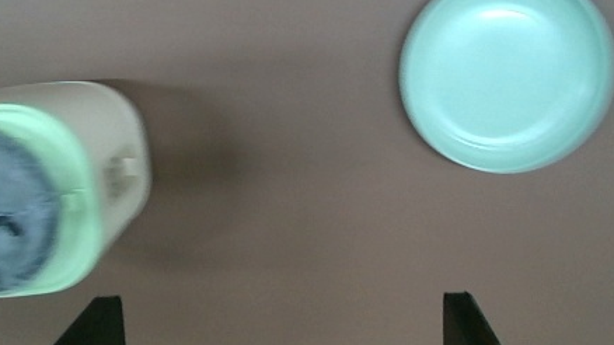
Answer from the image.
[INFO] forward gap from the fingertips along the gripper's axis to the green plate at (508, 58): 38.9 cm
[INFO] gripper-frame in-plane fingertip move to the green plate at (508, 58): right by 19.1 cm, up by 4.7 cm
